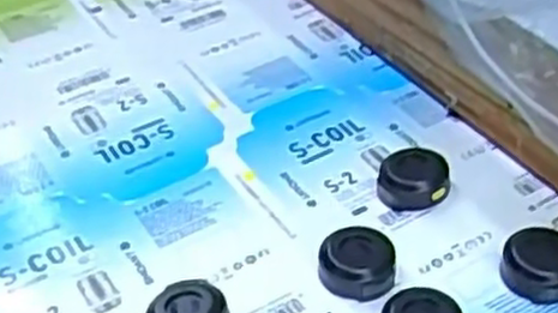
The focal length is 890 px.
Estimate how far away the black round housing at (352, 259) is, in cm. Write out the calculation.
Opposite edges: (318, 264), (395, 264)
True size ≈ 3.0 cm
Size in the image = 395 - 318 = 77 px
Depth = focal length * true size / size in the image = 890 * 3.0 / 77 = 34.7 cm
